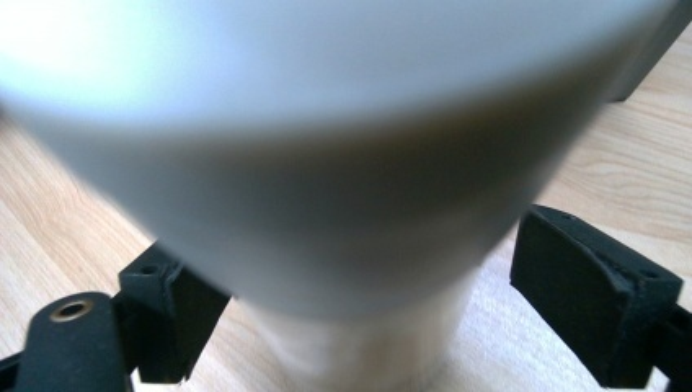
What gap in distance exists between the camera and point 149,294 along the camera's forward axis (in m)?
0.064

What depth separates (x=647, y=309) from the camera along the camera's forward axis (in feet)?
0.198

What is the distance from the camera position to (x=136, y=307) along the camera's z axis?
6.5cm

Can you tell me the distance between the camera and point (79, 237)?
0.601 ft

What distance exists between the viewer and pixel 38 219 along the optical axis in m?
0.189
